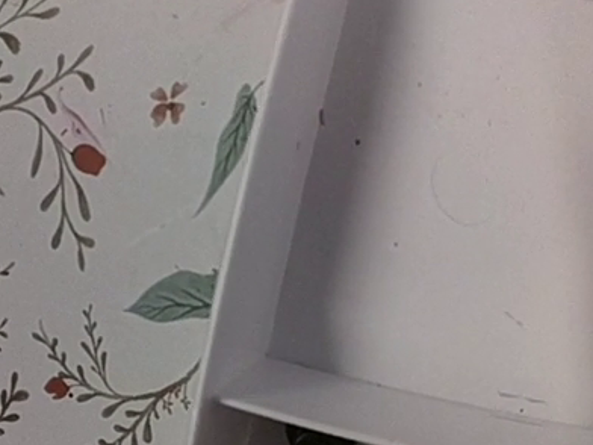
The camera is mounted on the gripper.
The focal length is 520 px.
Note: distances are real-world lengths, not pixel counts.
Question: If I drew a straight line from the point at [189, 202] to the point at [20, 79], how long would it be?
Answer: 6.7cm.

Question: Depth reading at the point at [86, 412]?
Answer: 12.2cm.

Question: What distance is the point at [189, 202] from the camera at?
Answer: 11.9cm.

